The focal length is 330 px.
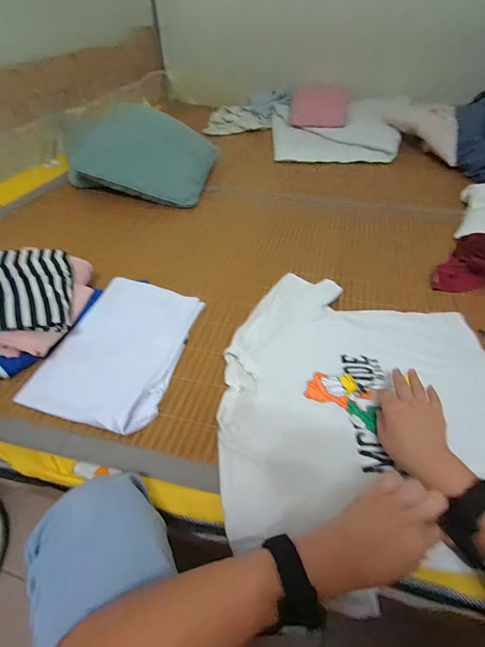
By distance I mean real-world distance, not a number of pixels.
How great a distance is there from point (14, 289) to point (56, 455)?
29.8cm

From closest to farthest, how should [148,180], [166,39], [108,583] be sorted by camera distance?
[108,583] → [148,180] → [166,39]

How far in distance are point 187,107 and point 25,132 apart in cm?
88.5

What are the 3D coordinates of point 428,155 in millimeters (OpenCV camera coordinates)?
(691, -623, 1210)

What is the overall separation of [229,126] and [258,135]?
0.425ft

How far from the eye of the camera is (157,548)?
1.128 feet

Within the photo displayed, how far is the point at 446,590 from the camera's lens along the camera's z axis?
0.357 metres

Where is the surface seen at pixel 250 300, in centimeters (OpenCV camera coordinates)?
(1.6, -4.9, 68.4)

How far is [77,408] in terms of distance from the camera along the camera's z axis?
1.597 ft

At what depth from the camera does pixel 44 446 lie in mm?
464

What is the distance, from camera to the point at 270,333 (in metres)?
0.615

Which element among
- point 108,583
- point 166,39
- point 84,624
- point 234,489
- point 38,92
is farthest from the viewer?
point 166,39

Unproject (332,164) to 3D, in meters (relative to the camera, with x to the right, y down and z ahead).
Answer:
(0.338, -0.595, 1.221)

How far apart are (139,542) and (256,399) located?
0.241 m

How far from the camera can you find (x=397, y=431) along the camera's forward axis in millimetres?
415

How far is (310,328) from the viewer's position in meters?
0.620

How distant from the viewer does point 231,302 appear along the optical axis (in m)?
0.677

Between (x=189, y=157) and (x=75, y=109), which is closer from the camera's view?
(x=189, y=157)

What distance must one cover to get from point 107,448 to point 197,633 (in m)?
0.270

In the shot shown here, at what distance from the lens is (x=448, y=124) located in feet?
3.785

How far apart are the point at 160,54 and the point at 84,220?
1129 millimetres

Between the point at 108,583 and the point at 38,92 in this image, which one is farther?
the point at 38,92

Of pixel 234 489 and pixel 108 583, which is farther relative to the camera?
pixel 234 489
